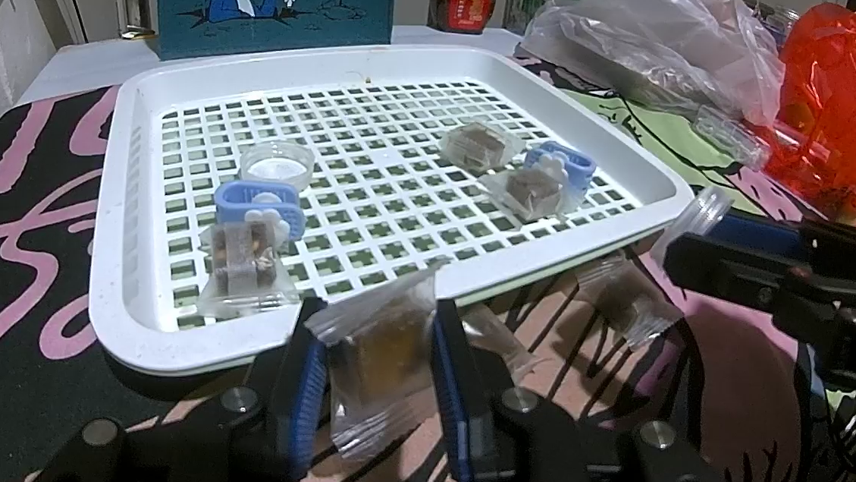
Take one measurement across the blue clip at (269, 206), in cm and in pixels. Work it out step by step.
True size ≈ 4.3 cm
Edges: (214, 193), (305, 216)
Size in the image = √((305 - 214)² + (216 - 193)²) = 94 px
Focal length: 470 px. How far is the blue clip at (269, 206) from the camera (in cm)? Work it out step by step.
Depth = focal length · true size / size in the image = 470 · 4.3 / 94 = 21.5 cm
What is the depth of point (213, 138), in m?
0.280
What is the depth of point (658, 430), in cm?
6.3
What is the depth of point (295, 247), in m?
0.207
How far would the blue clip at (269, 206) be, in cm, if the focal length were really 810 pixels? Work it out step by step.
Depth = focal length · true size / size in the image = 810 · 4.3 / 94 = 37.1 cm
